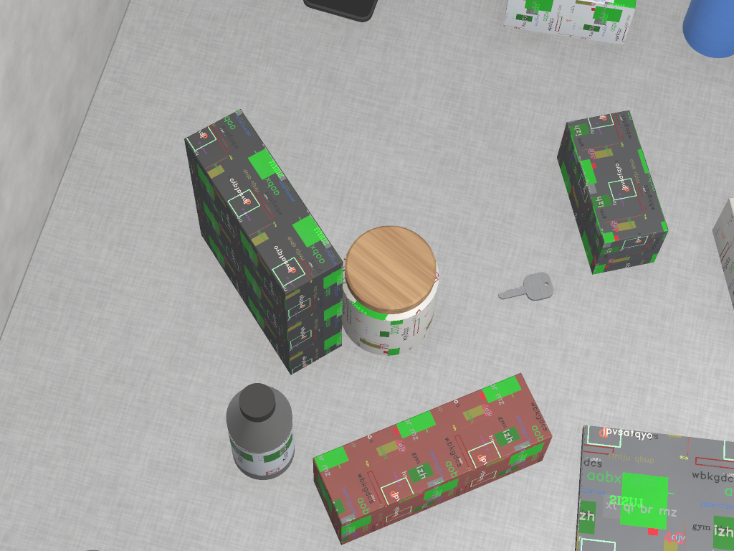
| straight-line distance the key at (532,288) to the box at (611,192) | 12 centimetres. |
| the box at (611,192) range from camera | 149 centimetres. |
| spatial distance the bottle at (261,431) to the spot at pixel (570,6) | 55 centimetres. |
